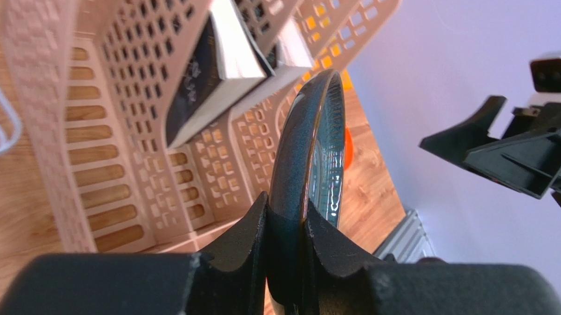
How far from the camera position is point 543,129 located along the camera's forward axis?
28.2cm

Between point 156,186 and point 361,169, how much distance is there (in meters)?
0.495

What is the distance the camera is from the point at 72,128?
0.321m

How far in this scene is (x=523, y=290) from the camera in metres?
0.031

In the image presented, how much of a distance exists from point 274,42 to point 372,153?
0.539m

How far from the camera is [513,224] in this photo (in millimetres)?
688

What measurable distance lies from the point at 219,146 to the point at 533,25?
0.648m

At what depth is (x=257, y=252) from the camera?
3.04 inches

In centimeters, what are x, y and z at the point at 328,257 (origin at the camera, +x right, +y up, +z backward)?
(1.2, -2.4, -7.2)

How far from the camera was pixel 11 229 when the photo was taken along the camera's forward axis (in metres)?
0.267

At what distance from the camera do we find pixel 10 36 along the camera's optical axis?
0.907ft

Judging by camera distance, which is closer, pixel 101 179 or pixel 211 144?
pixel 101 179

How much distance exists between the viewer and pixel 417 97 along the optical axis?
0.731 metres

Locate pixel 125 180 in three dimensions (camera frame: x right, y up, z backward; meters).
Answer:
(-0.174, -0.026, -0.339)

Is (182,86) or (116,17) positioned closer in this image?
(182,86)

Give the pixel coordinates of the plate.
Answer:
[312, 143]

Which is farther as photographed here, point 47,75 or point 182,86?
point 182,86

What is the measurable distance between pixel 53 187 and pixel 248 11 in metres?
0.242
